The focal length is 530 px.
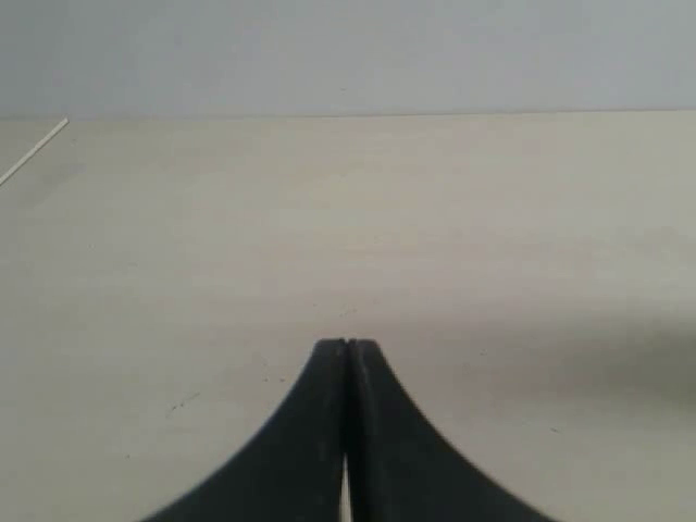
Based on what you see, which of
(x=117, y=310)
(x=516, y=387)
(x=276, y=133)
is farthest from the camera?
(x=276, y=133)

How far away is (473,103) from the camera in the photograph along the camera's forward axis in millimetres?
640

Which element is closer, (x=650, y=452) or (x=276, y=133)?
(x=650, y=452)

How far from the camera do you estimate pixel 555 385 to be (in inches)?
12.73

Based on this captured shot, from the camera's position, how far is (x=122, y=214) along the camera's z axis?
48.7 cm

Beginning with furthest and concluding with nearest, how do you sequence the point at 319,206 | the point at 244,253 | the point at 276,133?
the point at 276,133, the point at 319,206, the point at 244,253

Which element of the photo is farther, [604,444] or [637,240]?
[637,240]

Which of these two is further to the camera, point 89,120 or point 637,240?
point 89,120

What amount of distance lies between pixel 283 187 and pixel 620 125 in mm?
389

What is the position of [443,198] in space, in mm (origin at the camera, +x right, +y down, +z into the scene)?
(90, -35, 496)

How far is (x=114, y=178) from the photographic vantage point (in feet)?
1.77

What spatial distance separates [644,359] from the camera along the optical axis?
1.109ft

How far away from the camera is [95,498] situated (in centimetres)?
27.4

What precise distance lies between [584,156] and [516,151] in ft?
0.22

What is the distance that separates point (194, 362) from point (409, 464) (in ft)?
0.98

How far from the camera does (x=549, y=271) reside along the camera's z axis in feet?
1.34

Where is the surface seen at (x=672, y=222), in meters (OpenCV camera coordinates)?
(0.275, -0.012, 0.457)

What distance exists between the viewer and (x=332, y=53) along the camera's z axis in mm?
605

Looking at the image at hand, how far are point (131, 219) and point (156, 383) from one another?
0.20 metres

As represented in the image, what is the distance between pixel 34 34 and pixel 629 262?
2.093 feet

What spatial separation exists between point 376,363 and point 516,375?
254 millimetres

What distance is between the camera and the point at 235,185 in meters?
0.53

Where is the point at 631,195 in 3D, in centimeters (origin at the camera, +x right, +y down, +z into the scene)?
(25.9, -3.7, 49.1)
